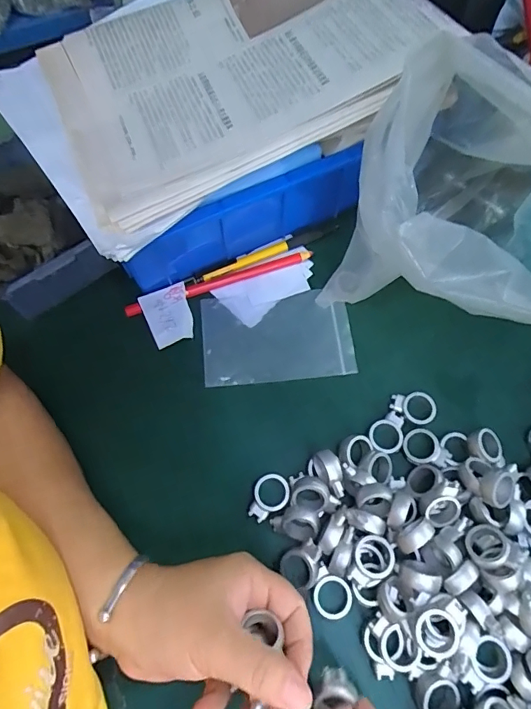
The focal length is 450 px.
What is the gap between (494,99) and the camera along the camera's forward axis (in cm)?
26.7

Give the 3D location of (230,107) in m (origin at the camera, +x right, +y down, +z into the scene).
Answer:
(-0.025, -0.181, 0.324)

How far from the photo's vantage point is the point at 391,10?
1.032 feet

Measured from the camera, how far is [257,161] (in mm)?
306

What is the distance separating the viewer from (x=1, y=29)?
2018 mm

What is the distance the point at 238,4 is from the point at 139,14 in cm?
8.8

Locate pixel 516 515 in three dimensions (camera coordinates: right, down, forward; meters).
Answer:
(0.172, 0.110, 0.308)

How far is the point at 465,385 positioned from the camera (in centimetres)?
36.8

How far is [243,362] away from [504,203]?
0.844 feet

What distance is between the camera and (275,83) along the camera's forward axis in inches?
12.88

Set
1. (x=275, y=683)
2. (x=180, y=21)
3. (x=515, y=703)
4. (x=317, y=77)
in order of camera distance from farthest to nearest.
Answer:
(x=180, y=21), (x=317, y=77), (x=515, y=703), (x=275, y=683)

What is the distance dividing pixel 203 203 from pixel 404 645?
325 mm

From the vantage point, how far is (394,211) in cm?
24.7

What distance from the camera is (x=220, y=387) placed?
36.5 centimetres

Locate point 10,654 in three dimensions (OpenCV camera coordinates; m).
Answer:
(-0.111, 0.130, 0.203)

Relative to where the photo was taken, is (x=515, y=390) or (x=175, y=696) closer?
(x=175, y=696)

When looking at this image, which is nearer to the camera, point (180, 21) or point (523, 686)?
point (523, 686)

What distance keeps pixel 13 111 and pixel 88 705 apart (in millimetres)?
445

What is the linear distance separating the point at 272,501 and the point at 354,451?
0.231ft

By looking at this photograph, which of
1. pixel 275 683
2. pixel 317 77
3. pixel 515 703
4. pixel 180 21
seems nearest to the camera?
pixel 275 683

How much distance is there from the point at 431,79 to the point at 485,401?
239 mm

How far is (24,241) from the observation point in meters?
0.361

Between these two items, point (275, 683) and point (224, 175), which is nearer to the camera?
point (275, 683)
